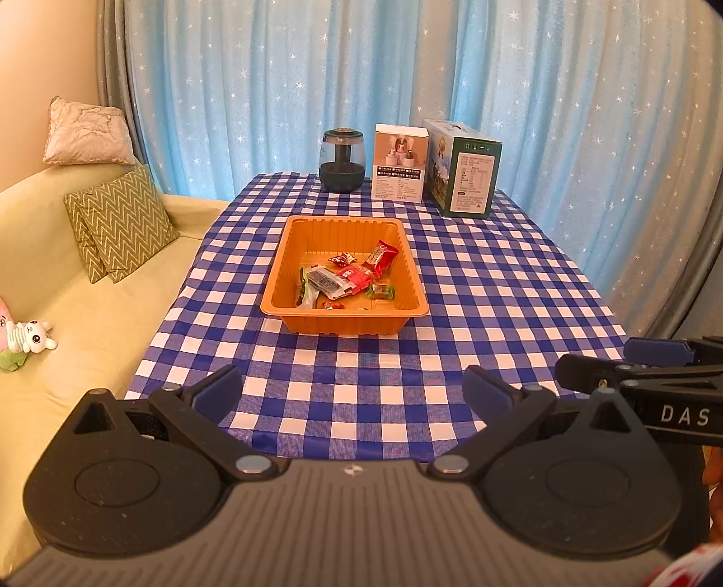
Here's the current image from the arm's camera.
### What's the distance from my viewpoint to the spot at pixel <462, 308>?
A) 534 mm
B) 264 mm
A)

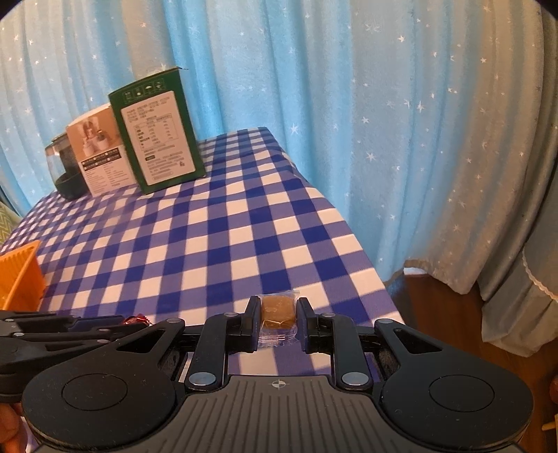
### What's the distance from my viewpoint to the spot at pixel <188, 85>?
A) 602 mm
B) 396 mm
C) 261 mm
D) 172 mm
A)

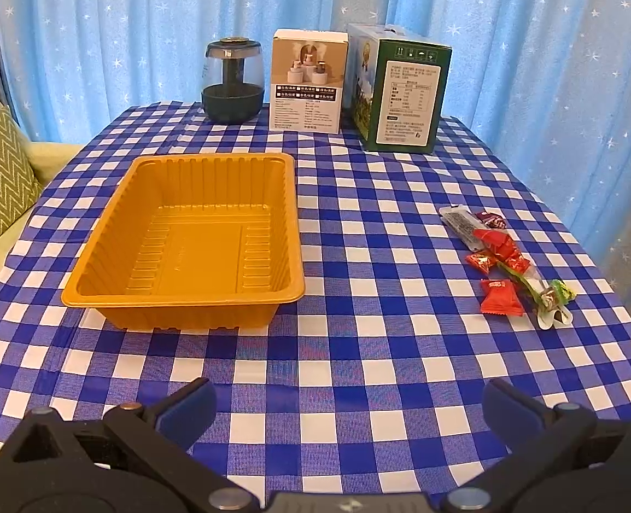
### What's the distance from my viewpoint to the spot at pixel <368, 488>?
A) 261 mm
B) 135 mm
A)

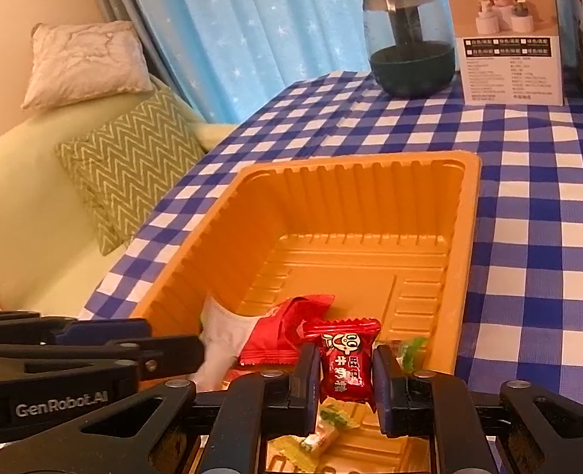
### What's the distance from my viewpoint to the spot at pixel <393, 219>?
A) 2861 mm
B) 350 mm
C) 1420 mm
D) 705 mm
B)

